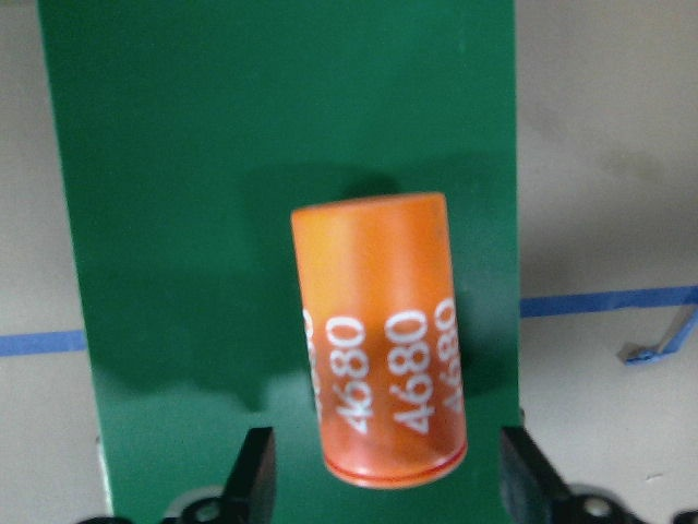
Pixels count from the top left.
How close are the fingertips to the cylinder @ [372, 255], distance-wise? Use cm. 6.5 cm.
